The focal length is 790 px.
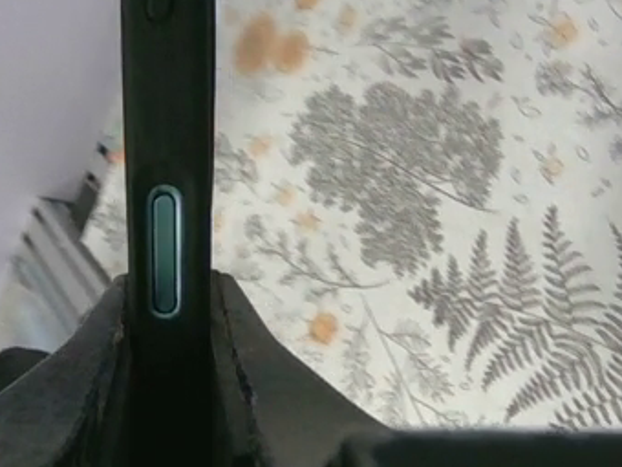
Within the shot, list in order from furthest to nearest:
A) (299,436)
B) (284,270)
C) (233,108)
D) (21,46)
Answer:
(21,46) > (233,108) > (284,270) > (299,436)

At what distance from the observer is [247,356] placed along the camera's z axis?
9.9cm

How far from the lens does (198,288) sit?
110 mm

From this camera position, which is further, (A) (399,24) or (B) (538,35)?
(A) (399,24)

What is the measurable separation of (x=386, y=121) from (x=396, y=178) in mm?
35

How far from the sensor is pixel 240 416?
3.23 inches

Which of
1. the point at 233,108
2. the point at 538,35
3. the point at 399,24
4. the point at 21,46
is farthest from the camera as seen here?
the point at 21,46

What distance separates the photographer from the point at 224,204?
55.9 cm

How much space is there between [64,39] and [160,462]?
26.13 inches

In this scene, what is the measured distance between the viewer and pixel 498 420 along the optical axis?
39.1 centimetres

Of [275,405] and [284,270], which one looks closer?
[275,405]

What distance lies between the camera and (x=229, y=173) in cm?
56.0

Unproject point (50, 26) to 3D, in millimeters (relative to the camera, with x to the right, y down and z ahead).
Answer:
(-238, -189, 688)

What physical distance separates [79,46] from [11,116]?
9.2cm

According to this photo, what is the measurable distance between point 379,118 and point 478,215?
0.296 feet

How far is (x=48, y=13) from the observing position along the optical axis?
0.68 meters

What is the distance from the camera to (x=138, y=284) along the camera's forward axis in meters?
0.11

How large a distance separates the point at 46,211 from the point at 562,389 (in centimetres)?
53.8

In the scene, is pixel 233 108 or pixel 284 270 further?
pixel 233 108

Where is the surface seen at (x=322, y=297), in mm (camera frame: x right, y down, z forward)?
(5, 38, 480)

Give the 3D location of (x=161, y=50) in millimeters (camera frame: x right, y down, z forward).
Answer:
(-20, -25, 104)

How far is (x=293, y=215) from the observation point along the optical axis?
509 millimetres
